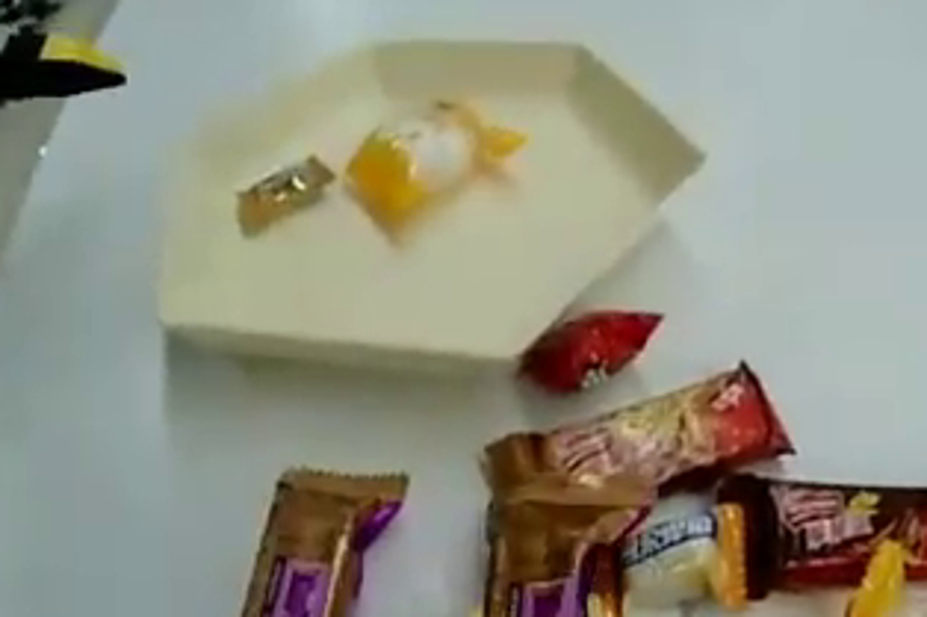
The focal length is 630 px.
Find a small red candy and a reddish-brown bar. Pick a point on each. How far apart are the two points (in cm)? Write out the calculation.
Small red candy: pixel (586, 349), depth ≈ 18.1 cm
Reddish-brown bar: pixel (633, 438), depth ≈ 16.7 cm
Offset across the image ≈ 2.7 cm
Depth offset = 18.1 − 16.7 = 1.4 cm
Total distance = √(offset across the image² + depth offset²) = √(2.7² + 1.4²) = 3.0 cm
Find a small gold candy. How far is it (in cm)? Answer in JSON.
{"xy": [284, 193], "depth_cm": 24.2}
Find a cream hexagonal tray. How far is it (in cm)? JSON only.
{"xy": [423, 281], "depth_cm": 21.8}
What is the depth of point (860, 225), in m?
0.24
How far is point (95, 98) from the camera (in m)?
0.38
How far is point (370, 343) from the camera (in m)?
0.17
